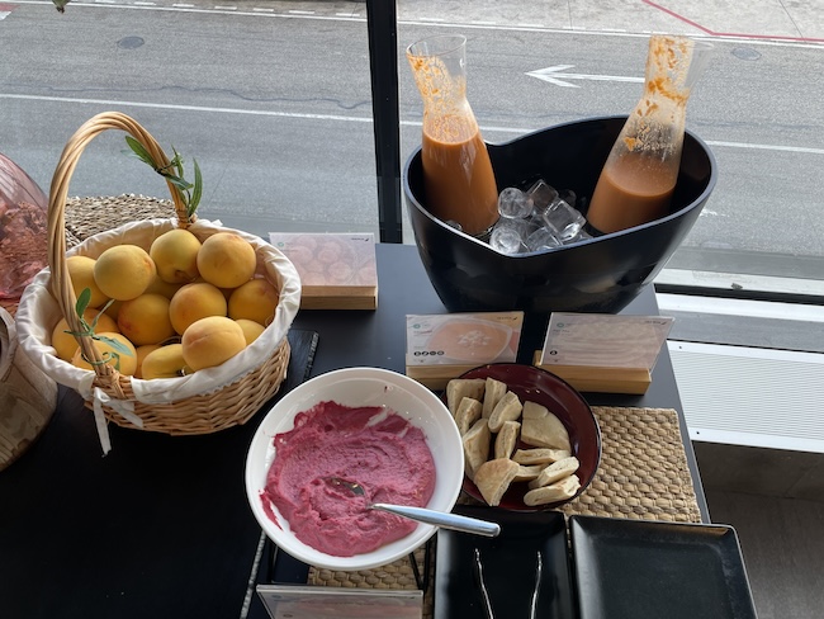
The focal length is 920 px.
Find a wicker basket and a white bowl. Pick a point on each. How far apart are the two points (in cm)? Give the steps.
Wicker basket: at (151, 396), depth ≈ 92.0 cm
White bowl: at (358, 396), depth ≈ 101.7 cm
Difference in the image plane ≈ 20.2 cm
Depth difference = 101.7 - 92.0 = 9.7 cm
Distance = √(difference in the image plane² + depth difference²) = √(20.2² + 9.7²) = 22.4 cm
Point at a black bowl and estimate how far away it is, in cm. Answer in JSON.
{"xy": [571, 264], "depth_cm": 97.9}
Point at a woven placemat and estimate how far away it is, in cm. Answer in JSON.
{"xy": [612, 490], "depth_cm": 103.4}
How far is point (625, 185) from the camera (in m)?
1.088
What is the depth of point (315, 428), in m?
0.992
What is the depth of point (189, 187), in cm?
103.5
